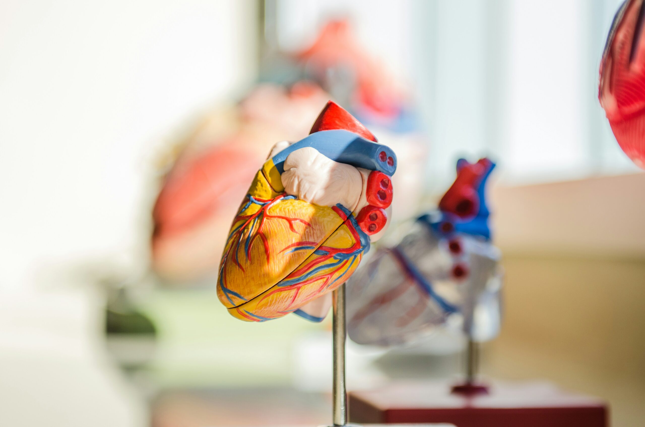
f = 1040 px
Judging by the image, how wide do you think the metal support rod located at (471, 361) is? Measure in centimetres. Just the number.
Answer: 1.0
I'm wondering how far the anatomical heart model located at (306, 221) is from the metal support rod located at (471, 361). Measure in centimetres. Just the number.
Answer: 27.4
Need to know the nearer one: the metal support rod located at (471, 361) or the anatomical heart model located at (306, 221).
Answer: anatomical heart model
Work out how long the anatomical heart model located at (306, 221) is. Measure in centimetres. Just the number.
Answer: 12.1
